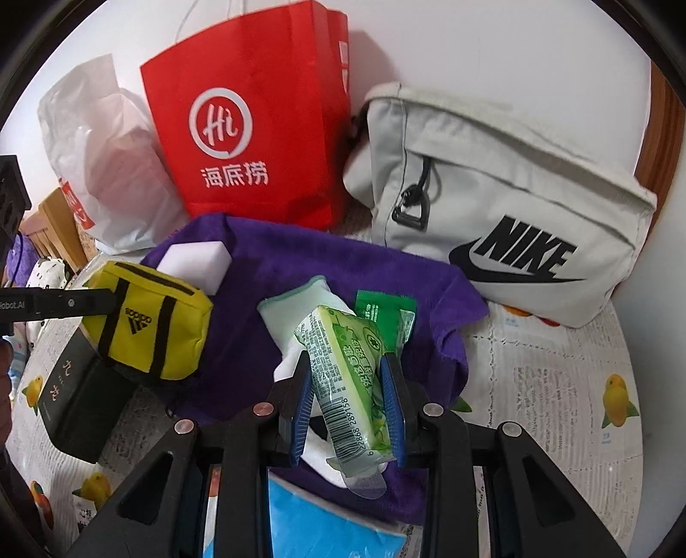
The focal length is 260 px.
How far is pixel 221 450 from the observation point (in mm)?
63

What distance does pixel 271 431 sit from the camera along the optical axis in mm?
71

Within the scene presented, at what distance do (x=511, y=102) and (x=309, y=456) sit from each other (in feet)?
1.387

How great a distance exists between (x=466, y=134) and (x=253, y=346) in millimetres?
250

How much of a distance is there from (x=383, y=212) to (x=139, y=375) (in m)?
0.252

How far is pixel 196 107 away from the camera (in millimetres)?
197

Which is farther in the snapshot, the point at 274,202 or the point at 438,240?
the point at 274,202

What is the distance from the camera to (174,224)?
0.332 meters

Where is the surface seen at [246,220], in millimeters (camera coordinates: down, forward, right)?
(-84, 288, -121)

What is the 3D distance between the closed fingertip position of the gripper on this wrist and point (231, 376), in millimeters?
123

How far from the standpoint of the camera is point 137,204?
10.57 inches

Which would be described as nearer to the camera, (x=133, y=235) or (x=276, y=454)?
(x=276, y=454)

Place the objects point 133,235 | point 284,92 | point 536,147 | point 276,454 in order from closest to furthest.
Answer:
point 276,454
point 536,147
point 284,92
point 133,235

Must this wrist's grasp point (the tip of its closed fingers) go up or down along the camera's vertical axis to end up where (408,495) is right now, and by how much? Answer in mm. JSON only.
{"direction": "down", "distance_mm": 78}

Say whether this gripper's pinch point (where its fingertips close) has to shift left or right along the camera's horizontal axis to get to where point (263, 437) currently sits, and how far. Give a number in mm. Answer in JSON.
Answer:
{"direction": "left", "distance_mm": 27}

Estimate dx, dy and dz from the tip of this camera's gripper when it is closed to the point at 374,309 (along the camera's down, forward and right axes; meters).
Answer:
(-0.021, 0.101, 0.022)

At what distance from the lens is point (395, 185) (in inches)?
8.86

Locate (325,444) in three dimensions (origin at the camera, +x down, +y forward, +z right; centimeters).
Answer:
(8.6, 13.2, -1.3)

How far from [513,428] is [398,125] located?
0.733 ft

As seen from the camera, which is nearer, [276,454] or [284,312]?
[276,454]

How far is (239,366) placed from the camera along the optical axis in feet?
0.664

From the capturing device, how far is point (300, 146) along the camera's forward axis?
0.228m

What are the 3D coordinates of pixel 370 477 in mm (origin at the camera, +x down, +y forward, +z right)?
(81, 95, 10)

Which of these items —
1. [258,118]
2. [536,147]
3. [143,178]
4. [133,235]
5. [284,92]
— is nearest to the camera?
[536,147]

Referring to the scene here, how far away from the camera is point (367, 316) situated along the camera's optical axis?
0.738ft

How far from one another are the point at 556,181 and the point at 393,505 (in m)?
0.266

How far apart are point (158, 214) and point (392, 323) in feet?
1.171
